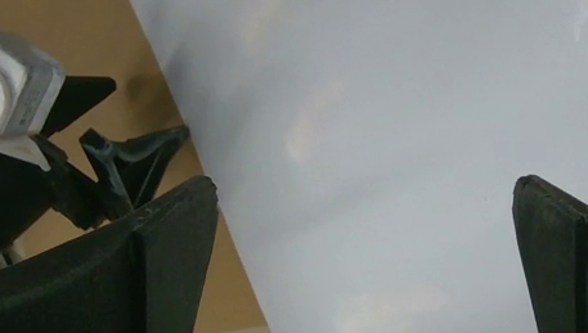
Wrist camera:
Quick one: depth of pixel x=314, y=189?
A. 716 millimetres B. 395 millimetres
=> B.
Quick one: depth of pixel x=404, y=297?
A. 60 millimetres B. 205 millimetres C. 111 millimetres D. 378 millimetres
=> D.
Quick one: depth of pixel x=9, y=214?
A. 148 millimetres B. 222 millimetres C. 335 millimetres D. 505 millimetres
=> C.
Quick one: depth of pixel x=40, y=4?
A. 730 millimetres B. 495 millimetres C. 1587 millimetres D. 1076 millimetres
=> B.
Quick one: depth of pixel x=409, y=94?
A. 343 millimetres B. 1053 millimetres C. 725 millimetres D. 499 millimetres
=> A.
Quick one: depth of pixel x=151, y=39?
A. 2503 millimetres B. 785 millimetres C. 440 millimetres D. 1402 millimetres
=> C.
